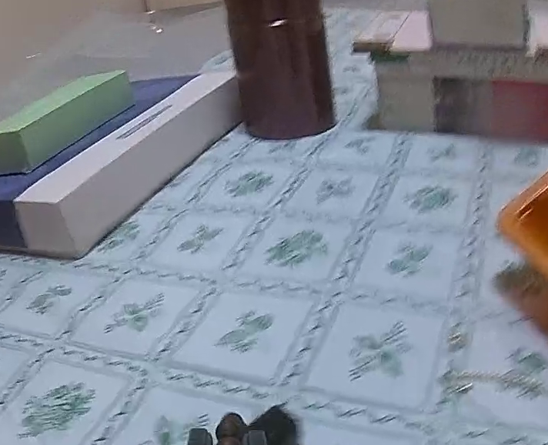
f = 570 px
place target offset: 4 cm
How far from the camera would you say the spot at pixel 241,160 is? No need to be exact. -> 605 mm
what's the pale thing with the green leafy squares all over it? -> It's a floral-patterned cover spread over the surface.
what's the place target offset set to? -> The place target offset is 4 cm.
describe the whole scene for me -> The surface is covered in a pale cloth or sheet with a grid of green leaf and flower motifs. On the left a green block sits on a larger white and dark blue box, with a dark brown cylindrical container behind it and more box-like items stacked at the back right. Part of a shiny orange object shows at the right edge, and dark gripper tips poke in at the bottom.
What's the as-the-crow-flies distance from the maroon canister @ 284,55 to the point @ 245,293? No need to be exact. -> 323 mm
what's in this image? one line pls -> A tabletop with a white and green floral-patterned cover holds several boxes, a dark brown cylinder and part of an orange object.
